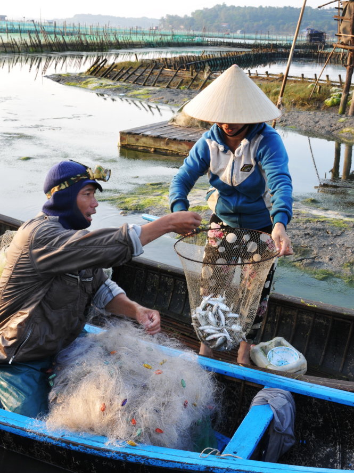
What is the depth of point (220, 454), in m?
2.418
